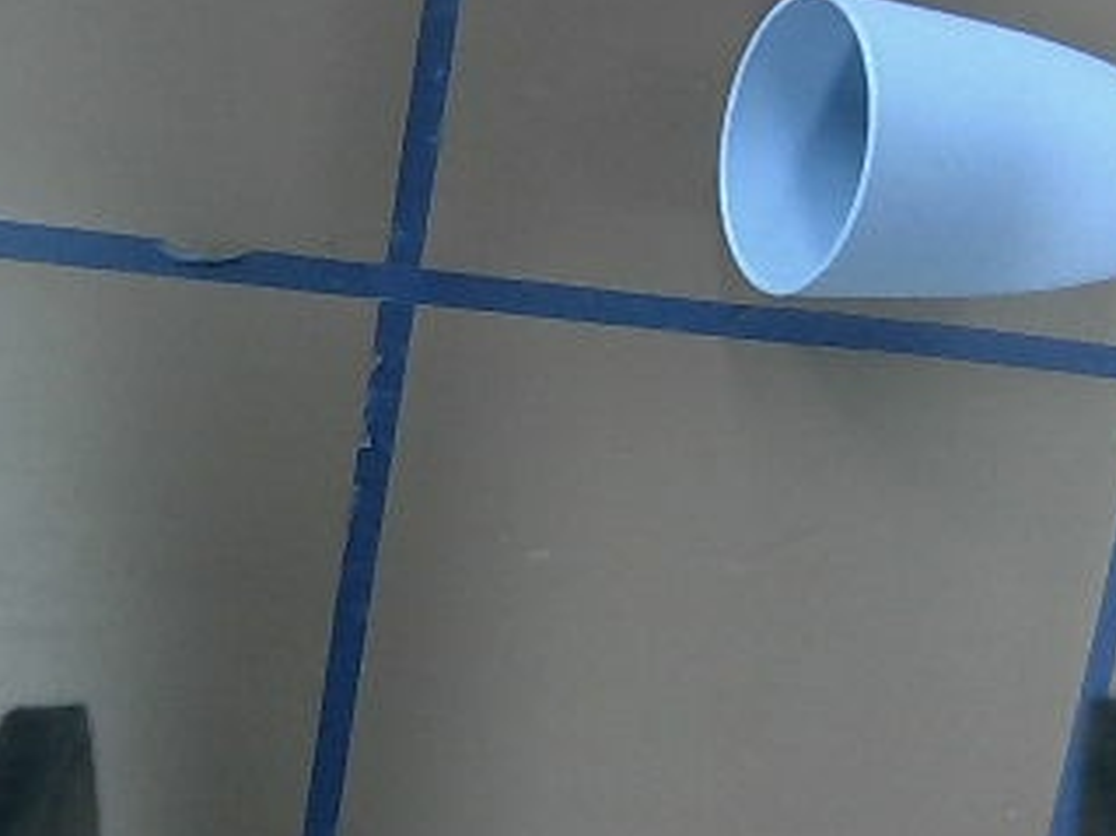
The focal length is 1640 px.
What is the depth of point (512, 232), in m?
0.448
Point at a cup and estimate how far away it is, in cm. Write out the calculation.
Location: (914, 152)
Endpoints: (956, 15), (956, 295)
Apparent span = 295 - 15 = 280 px
Actual span ~ 7.0 cm
Depth = focal length * actual span / apparent span = 1640 * 7.0 / 280 = 41.0 cm
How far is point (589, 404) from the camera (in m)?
0.462
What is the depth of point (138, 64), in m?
0.419
